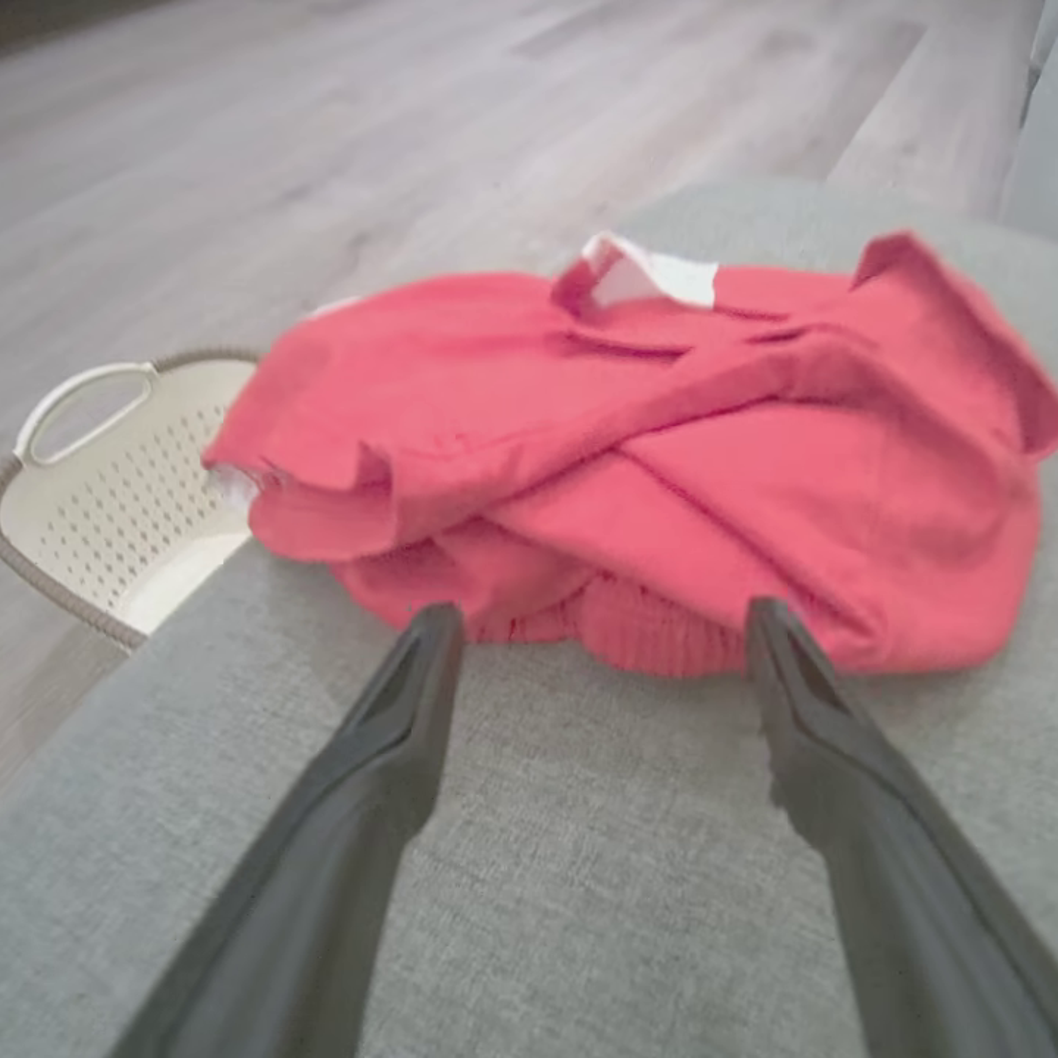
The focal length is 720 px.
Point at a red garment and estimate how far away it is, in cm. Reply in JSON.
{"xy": [576, 465], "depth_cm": 14.6}
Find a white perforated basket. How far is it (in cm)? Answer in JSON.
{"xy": [106, 519], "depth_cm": 56.6}
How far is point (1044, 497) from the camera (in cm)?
19.8
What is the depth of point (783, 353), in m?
0.157
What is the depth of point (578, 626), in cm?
16.0
